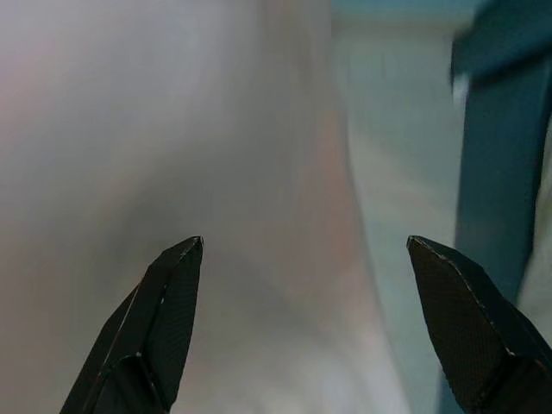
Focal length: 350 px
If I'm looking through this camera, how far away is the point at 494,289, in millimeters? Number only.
78
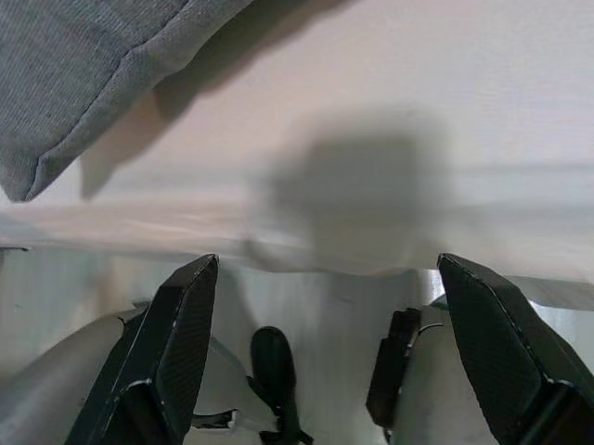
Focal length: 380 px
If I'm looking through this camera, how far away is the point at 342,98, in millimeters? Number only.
156
